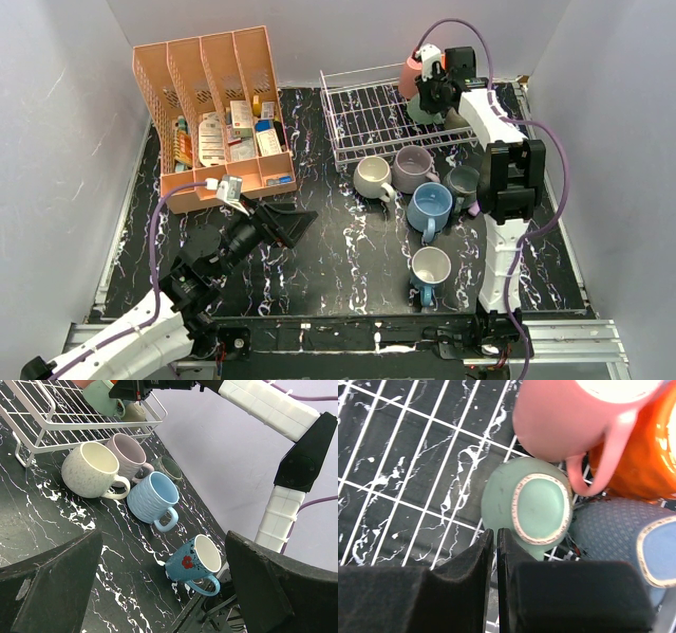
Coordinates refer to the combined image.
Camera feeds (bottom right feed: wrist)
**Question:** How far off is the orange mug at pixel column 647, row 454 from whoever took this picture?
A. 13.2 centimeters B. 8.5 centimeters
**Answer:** A.

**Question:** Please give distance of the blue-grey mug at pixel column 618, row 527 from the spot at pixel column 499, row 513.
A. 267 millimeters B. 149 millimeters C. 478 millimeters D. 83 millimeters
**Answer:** D.

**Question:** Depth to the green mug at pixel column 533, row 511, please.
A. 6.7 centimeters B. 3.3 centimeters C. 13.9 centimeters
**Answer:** C.

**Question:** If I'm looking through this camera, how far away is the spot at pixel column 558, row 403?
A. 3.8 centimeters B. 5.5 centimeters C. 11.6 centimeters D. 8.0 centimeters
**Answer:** C.

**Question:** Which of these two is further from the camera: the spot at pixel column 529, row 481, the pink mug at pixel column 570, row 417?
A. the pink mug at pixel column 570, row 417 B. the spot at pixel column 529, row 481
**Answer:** B.

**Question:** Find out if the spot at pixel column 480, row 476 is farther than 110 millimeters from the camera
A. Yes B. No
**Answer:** A.

